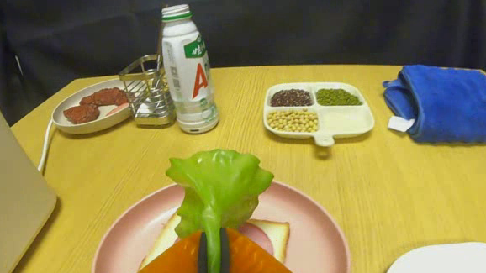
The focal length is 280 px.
**Between the bread near 277,229 and the white bottle, which is at greater depth?
A. the white bottle
B. the bread**
A

**Could you tell me whether the white bottle would fit into a gap 8 cm wide?
A. Yes
B. No**
A

**Which of the pink plate and the small divided dish near 345,120 is the camera farther from?
A. the pink plate
B. the small divided dish**
B

